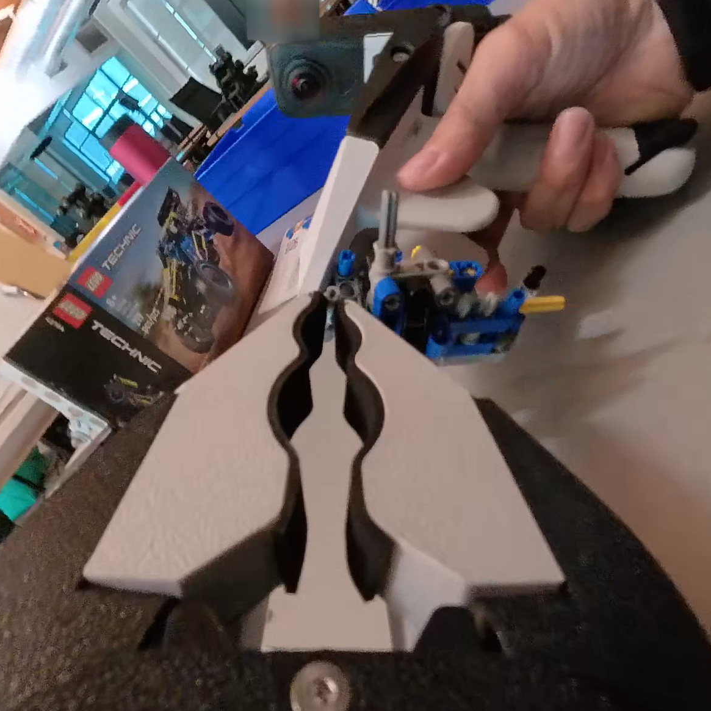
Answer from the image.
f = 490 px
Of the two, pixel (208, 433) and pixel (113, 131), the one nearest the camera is pixel (208, 433).
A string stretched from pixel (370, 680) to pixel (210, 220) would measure 0.473 m.
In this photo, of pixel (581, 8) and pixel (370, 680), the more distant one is pixel (581, 8).
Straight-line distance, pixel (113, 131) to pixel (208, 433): 0.683 m.
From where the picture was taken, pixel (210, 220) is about 0.470 m away.
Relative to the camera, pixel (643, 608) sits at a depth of 0.064 m.
